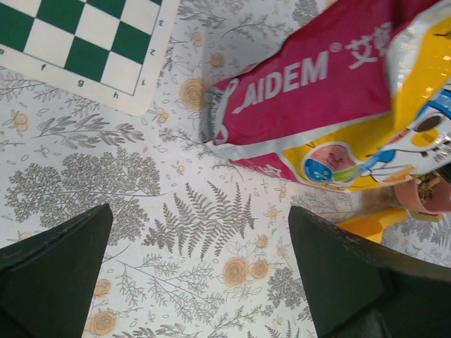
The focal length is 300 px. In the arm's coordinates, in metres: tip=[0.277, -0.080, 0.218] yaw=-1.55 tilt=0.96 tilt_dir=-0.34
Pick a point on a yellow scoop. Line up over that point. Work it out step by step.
Yellow scoop: at (366, 225)
Where the gripper would land: (114, 189)
Error right in the image ≈ 0.377 m
Error up in the image ≈ -0.063 m
Image right, in the arm's axes = (cos(yaw), sin(yaw)) = (cos(-1.55), sin(-1.55)) = (0.021, -1.000)
Image up, in the arm's axes = (-sin(yaw), cos(yaw)) = (1.000, 0.021)
Move = error right * image right + error up * image up = 0.377 * (0.021, -1.000) + (-0.063) * (1.000, 0.021) = (-0.055, -0.378) m
Target = tip + move = (0.277, -0.080) + (-0.055, -0.378) = (0.222, -0.458) m
Distance to move = sqrt((-0.055)^2 + (-0.378)^2) = 0.382 m
Already lined up (within 0.02 m)? 0.382 >= 0.02, so no
